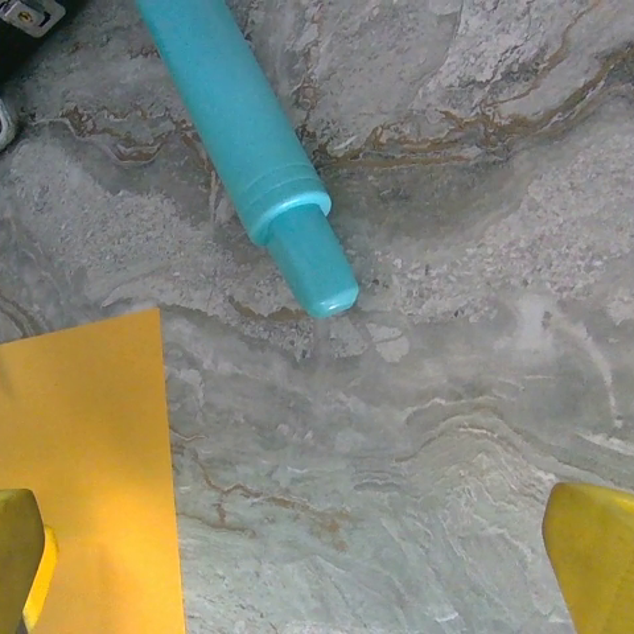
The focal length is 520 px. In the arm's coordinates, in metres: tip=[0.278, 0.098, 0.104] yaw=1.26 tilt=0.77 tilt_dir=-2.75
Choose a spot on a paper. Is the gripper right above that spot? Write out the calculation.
Paper: at (58, 412)
Where the gripper would land: (440, 450)
Error right in the image ≈ -0.202 m
Error up in the image ≈ 0.009 m
Image right, in the arm's axes = (cos(yaw), sin(yaw)) = (cos(1.26), sin(1.26)) = (0.306, 0.952)
Image up, in the arm's axes = (-sin(yaw), cos(yaw)) = (-0.952, 0.306)
Move = error right × image right + error up × image up = -0.202 × (0.306, 0.952) + 0.009 × (-0.952, 0.306) = (-0.070, -0.190) m
Goal = tip + move = (0.278, 0.098) + (-0.070, -0.190) = (0.208, -0.092) m
Distance to move = √((-0.070)² + (-0.190)²) = 0.202 m
Lined up (within 0.02 m)? 0.202 ≥ 0.02, so no
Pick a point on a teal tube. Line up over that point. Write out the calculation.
Teal tube: at (276, 190)
Where the gripper would land: (440, 450)
Error right in the image ≈ -0.040 m
Error up in the image ≈ 0.087 m
Image right, in the arm's axes = (cos(yaw), sin(yaw)) = (cos(1.26), sin(1.26)) = (0.306, 0.952)
Image up, in the arm's axes = (-sin(yaw), cos(yaw)) = (-0.952, 0.306)
Move = error right × image right + error up × image up = -0.040 × (0.306, 0.952) + 0.087 × (-0.952, 0.306) = (-0.095, -0.011) m
Goal = tip + move = (0.278, 0.098) + (-0.095, -0.011) = (0.183, 0.087) m
Distance to move = √((-0.095)² + (-0.011)²) = 0.096 m
Lined up already (within 0.02 m)? 0.096 ≥ 0.02, so no
